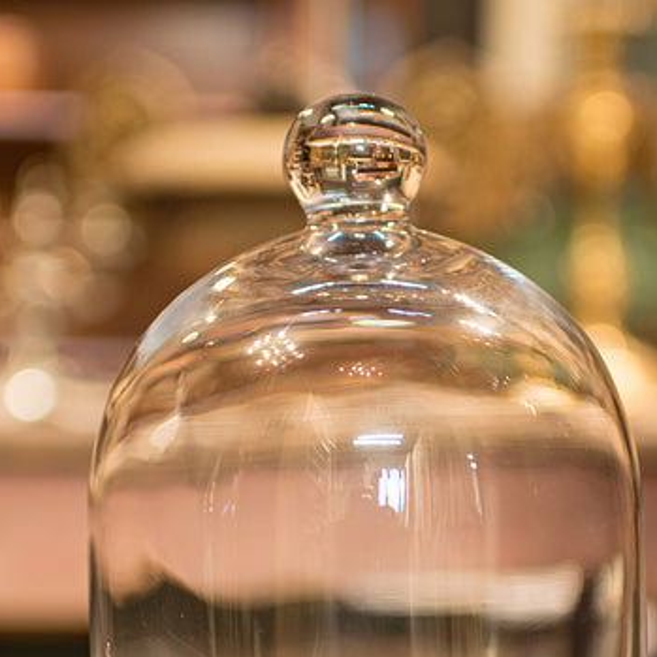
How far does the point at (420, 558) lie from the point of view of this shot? 74.2 centimeters.
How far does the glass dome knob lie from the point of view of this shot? 68.0 centimeters.
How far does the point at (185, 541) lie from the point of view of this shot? 74.2 centimeters.
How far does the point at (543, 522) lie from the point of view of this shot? 77.0 centimeters.
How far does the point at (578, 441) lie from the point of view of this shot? 73.0 centimeters.
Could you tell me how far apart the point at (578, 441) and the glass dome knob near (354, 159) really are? 12.2 centimeters.
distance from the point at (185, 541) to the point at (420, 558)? 7.9 centimeters.
